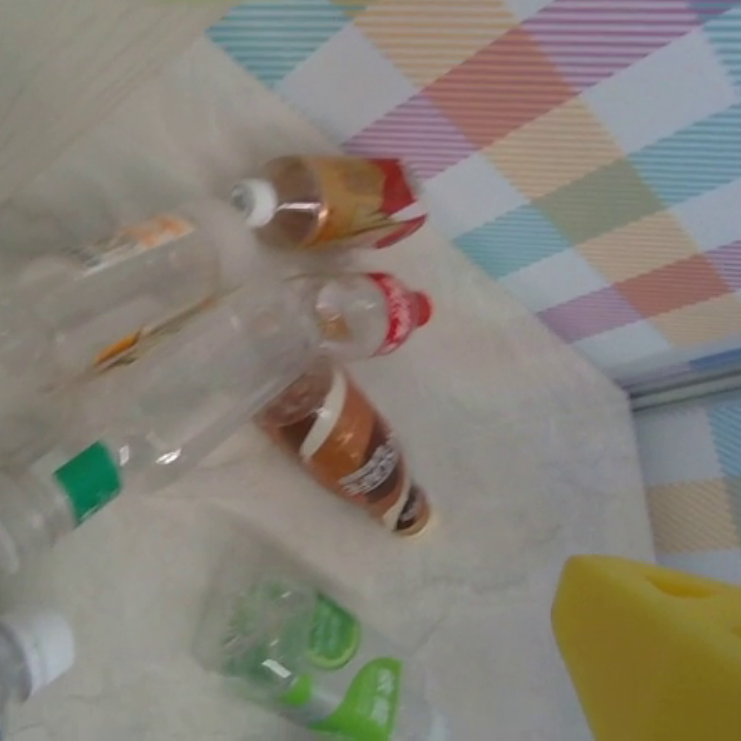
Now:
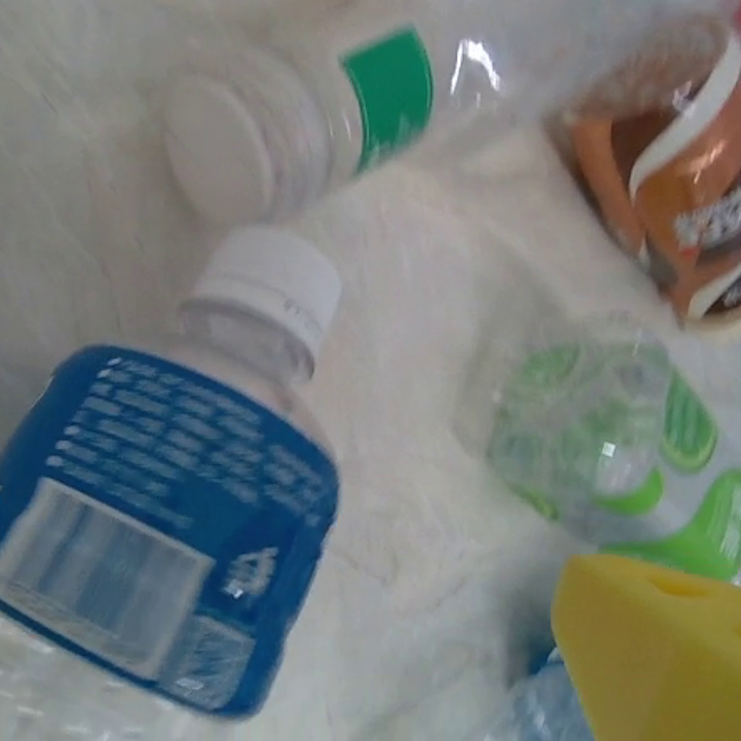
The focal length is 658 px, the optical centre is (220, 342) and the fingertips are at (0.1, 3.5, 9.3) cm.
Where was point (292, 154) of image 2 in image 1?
[27, 533]
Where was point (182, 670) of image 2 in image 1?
out of view
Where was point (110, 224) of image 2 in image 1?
out of view
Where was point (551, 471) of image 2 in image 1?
[246, 680]
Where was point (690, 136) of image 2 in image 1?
[330, 429]
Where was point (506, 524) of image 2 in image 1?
[244, 718]
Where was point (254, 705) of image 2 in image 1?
out of view
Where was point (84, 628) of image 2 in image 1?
out of view
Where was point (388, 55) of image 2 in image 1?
[82, 462]
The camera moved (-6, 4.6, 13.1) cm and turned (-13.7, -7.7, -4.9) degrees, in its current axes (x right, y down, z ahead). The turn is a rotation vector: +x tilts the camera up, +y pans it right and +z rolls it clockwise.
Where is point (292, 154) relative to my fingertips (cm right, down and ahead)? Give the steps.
Same point in image 1: (27, 533)
Lens distortion: small
Without the rotation = (27, 533) rotated by (13.7, 7.7, 4.9) degrees = (117, 355)
Parallax in y = 355 - 154 = 201 px
Pixels from centre = 355 - 342 = 13 px
Depth = (focal length × move down - pixels from centre × move ahead) / parallax = (658 × 4.6 - 13 × 13.1) / 201 = (3026.8 - 170.3) / 201 = 2856.5 / 201 = 14.2 cm
Right of the camera = (x - centre x) × depth / focal length = (292 - 220) × 14.2 / 658 = 1.6 cm
Down from the camera = (y - centre y) × depth / focal length = (154 - 342) × 14.2 / 658 = -4.1 cm
Offset = (right, down, depth) - fingertips = (1.6, -4.1, 14.2) - (0.1, 3.5, 9.3) = (1.5, -7.6, 4.9) cm
Between the fingers? no
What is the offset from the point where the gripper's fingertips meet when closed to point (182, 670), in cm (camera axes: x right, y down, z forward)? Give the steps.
Same point in image 1: out of view, so can't triangulate
Depth by eye ≈ 9.4 cm
Right of the camera = (x - centre x) × depth / focal length = (182 - 220) × 9.4 / 658 = -0.5 cm
Down from the camera = (y - centre y) × depth / focal length = (670 - 342) × 9.4 / 658 = 4.7 cm
Offset = (right, down, depth) - fingertips = (-0.5, 4.7, 9.4) - (0.1, 3.5, 9.3) = (-0.6, 1.2, 0.1) cm
Between the fingers? maybe
